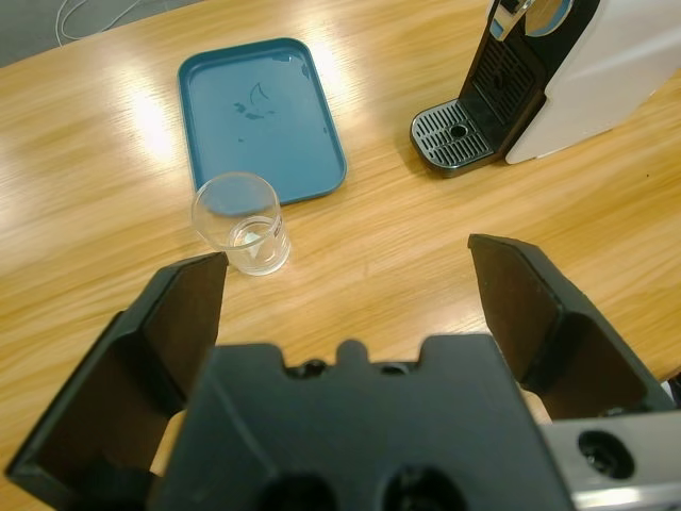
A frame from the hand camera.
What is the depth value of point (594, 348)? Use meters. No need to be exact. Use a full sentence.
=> Relative to the camera, point (594, 348) sits at a depth of 0.07 meters.
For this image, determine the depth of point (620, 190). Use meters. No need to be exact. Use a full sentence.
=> Point (620, 190) is at a depth of 0.37 meters.
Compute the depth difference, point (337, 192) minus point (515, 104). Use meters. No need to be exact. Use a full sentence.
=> Point (337, 192) is farther from the camera than point (515, 104) by 0.07 meters.
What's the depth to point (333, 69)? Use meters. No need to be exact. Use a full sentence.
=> Judging by eye, point (333, 69) is 0.42 meters from the camera.
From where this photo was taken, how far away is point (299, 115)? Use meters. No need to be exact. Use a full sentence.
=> Point (299, 115) has a depth from the camera of 0.39 meters.
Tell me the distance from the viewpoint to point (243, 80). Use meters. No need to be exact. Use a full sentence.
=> Point (243, 80) appears at a camera distance of 0.40 meters.
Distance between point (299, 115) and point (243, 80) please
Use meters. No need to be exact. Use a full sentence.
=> The 3D distance between point (299, 115) and point (243, 80) comes to 0.09 meters.
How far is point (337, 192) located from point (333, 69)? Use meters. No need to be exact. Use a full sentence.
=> The distance separating point (337, 192) and point (333, 69) is roughly 0.18 meters.
